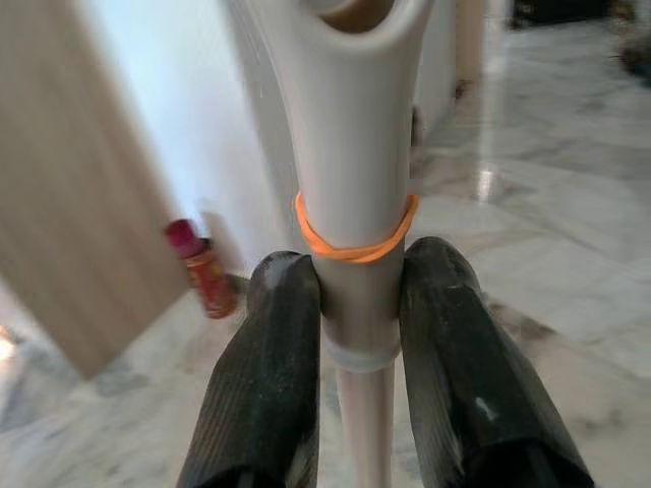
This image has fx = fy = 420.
How far away does the surface at x=54, y=40 sit from the point where this was shot?
=> 929mm
What depth does the camera see the surface at x=55, y=69 at?
=> 937mm
I need to know: is the surface at x=323, y=199 nearer the camera than the surface at x=27, y=220 is? Return a boolean.
=> True
